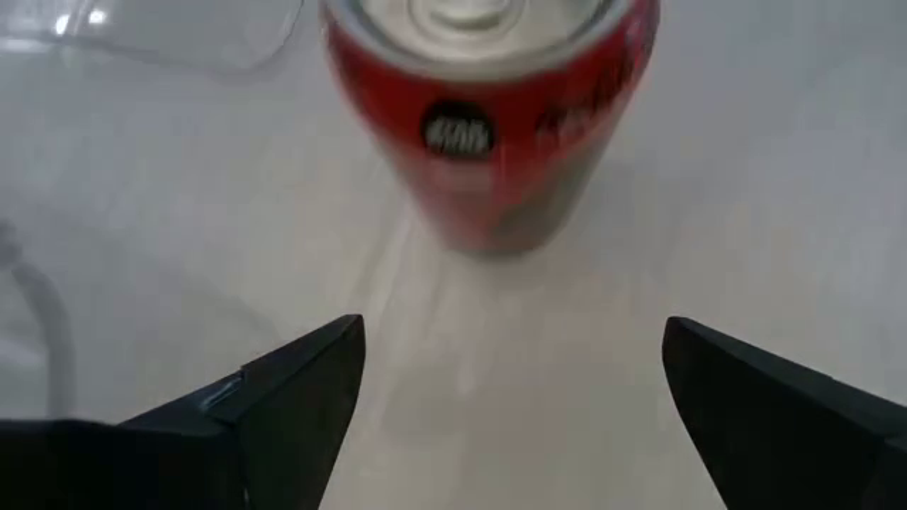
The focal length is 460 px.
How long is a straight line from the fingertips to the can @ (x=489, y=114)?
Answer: 54 mm.
